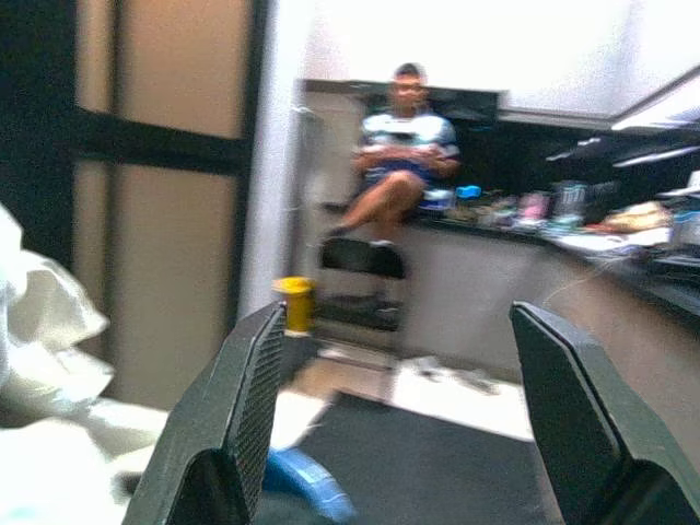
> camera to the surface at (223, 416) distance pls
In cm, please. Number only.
6.7
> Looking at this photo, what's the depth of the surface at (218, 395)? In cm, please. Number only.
7.2
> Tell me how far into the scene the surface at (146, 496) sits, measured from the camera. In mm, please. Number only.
61
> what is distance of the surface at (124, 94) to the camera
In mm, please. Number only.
822
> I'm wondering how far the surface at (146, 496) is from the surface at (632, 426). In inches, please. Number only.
2.9
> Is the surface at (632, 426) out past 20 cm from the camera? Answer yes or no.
no
